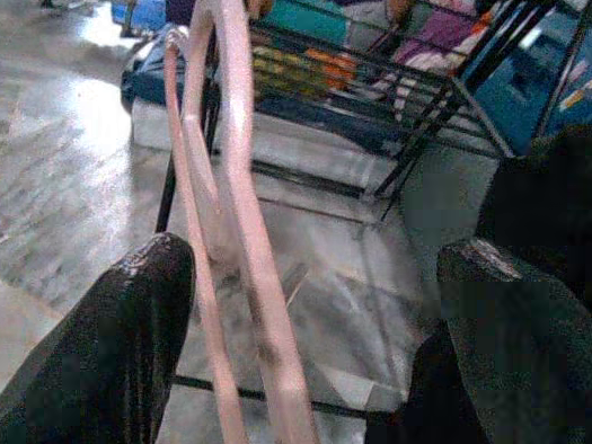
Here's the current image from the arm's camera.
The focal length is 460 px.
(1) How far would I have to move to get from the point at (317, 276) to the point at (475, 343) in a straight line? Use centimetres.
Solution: 108.8cm
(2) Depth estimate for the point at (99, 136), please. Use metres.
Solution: 1.354m
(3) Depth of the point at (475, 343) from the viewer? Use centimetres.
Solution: 8.6cm
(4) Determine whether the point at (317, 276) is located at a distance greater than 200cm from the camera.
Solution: No
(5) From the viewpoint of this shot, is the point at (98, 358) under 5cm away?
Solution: No
